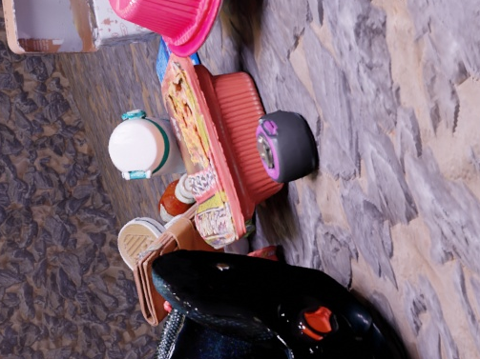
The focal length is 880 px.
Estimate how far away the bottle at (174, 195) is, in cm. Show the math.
Edge pixels: (158, 210), (192, 190)
Actual size parallel to the image plane ≈ 5.6 cm
Size in pixels = √((192 − 158)² + (210 − 190)²) = 39 px
Depth = focal length × actual size / size in pixels = 880 × 5.6 / 39 = 126.4 cm
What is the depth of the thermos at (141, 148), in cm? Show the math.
Edge pixels: (107, 146), (178, 146)
Actual size parallel to the image plane ≈ 8.1 cm
Size in pixels = 178 − 107 = 71 px
Depth = focal length × actual size / size in pixels = 880 × 8.1 / 71 = 100.4 cm
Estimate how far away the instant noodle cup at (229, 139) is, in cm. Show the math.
Edge pixels: (176, 55), (224, 247)
Actual size parallel to the image plane ≈ 19.5 cm
Size in pixels = √((224 − 176)² + (247 − 55)²) = 198 px
Depth = focal length × actual size / size in pixels = 880 × 19.5 / 198 = 86.7 cm
